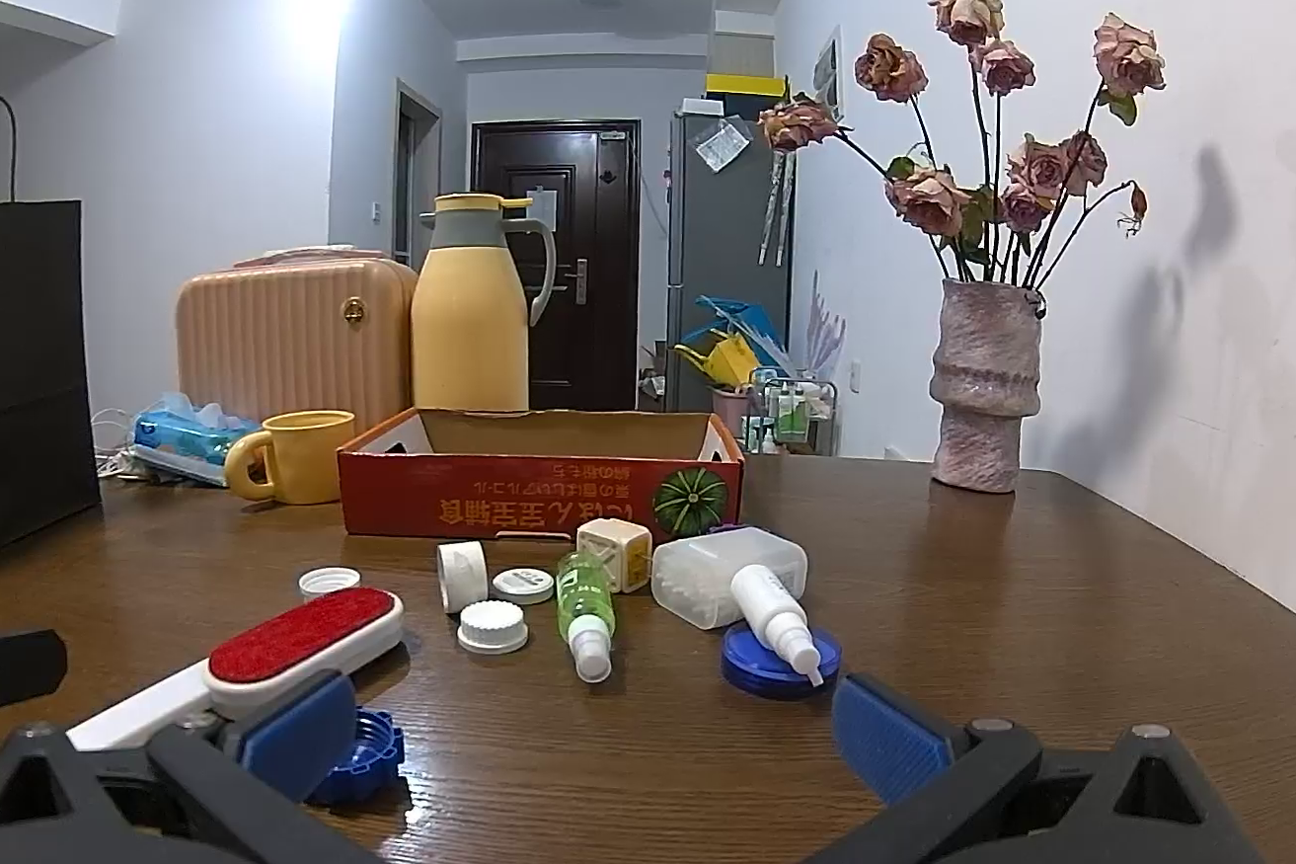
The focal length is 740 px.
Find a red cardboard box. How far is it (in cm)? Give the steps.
Pixel: (426, 471)
Endpoints: (339, 471), (740, 478)
Apparent span = sqrt((740 - 339)^2 + (478 - 471)^2) = 401 px
Physical span ≈ 32.2 cm
Depth = focal length * physical span / apparent span = 740 * 32.2 / 401 = 59.4 cm
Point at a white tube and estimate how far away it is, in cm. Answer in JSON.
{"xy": [778, 618], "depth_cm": 36.6}
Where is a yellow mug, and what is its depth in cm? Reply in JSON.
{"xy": [295, 444], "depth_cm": 66.1}
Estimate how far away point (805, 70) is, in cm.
261.8
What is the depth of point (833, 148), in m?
2.283
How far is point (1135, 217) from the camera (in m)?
0.571
